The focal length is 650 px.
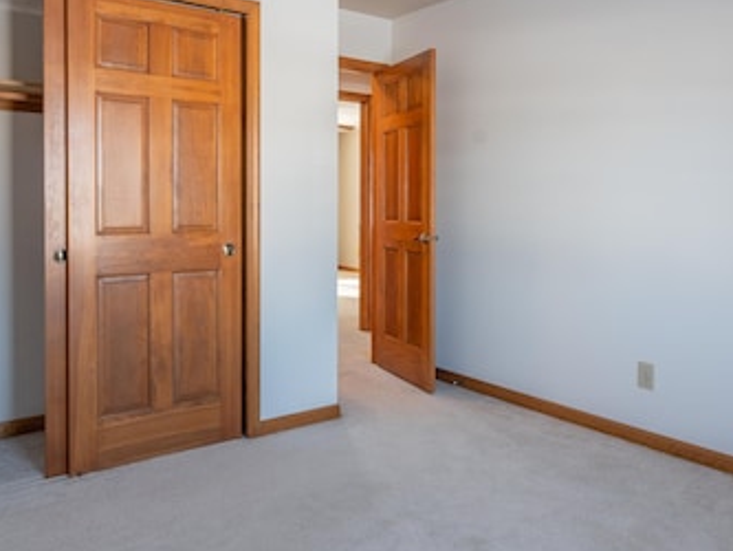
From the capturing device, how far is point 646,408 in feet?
11.0

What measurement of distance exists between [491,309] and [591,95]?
1461 millimetres

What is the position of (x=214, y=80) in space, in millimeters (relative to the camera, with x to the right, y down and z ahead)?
(-760, -988, 3205)

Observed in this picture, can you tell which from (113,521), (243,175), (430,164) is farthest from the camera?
(430,164)

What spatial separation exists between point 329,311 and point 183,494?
49.9 inches

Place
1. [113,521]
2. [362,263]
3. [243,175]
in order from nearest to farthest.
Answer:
[113,521]
[243,175]
[362,263]

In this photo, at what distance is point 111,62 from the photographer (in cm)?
293

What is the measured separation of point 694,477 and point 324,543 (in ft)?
5.62

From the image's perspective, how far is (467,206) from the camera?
4301 mm

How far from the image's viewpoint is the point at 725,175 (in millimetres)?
2927

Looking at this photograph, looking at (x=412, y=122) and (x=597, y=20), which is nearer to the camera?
(x=597, y=20)

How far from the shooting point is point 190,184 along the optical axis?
3202 millimetres

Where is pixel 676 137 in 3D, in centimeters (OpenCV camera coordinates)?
(153, -68, 310)

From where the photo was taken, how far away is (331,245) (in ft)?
12.1

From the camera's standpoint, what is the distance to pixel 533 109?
379 cm

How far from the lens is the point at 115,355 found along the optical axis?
3085 mm

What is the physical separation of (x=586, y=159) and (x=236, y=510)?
97.7 inches

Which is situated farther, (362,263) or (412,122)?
(362,263)

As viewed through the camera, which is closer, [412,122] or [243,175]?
[243,175]

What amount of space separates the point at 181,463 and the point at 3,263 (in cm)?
145

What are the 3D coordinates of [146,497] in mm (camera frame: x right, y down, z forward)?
(-897, 891, 2784)

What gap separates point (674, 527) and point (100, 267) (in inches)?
103

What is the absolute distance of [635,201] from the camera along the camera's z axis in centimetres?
332
